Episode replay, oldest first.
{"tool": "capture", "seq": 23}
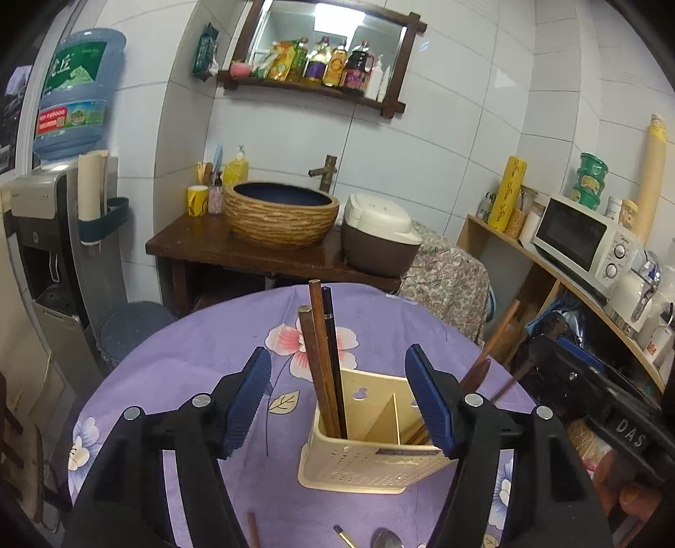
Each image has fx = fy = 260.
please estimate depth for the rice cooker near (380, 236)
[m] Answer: 0.664
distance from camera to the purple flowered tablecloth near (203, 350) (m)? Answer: 0.357
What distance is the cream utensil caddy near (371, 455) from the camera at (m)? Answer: 0.165
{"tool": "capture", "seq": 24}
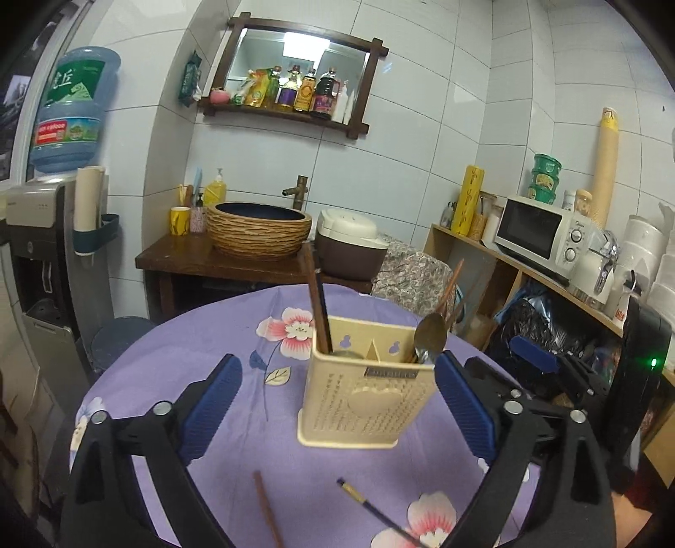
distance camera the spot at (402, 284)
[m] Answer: 0.884
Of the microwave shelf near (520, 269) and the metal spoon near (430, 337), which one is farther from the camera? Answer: microwave shelf
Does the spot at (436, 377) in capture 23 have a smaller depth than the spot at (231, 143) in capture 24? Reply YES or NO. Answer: YES.
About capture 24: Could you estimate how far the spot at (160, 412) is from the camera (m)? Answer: 0.061
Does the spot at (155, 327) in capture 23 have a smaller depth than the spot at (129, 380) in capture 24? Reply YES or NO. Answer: NO.
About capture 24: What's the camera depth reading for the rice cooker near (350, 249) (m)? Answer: 0.764
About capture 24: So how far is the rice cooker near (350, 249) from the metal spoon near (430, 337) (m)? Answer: 0.533
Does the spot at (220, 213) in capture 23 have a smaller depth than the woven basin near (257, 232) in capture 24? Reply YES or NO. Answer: NO.
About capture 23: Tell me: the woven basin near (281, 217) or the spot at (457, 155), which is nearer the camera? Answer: woven basin near (281, 217)
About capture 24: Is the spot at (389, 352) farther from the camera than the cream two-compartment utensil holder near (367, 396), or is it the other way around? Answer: spot at (389, 352)
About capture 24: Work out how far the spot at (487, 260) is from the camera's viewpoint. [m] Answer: 1.158
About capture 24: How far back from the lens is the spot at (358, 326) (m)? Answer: 0.283
